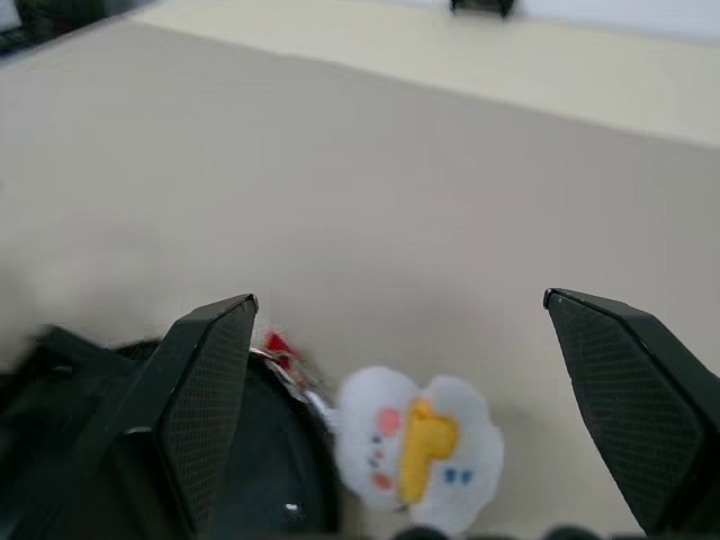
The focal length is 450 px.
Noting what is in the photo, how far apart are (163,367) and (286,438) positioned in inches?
5.00

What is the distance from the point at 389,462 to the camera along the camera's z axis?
16.0 centimetres

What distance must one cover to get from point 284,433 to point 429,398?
6.2 centimetres

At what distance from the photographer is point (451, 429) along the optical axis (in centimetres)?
15.9

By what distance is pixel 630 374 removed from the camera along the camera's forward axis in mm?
73

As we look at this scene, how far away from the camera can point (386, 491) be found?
6.26 inches

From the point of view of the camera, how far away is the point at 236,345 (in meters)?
0.091

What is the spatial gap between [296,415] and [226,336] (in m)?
0.115

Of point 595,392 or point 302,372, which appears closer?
point 595,392

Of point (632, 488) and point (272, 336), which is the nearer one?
point (632, 488)

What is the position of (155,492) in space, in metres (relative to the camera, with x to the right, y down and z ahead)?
(-0.027, 0.031, 0.061)

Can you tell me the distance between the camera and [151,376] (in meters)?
0.066

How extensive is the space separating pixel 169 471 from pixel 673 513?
0.241 feet

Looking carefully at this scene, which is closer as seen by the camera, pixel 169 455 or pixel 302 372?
pixel 169 455

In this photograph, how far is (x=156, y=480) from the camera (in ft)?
0.197

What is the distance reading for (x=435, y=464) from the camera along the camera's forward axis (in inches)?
6.14

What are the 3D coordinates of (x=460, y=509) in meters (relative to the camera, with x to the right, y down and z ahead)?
(0.037, 0.083, 0.153)

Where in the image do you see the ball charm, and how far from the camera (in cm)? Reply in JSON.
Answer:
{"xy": [416, 461], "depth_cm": 15.5}
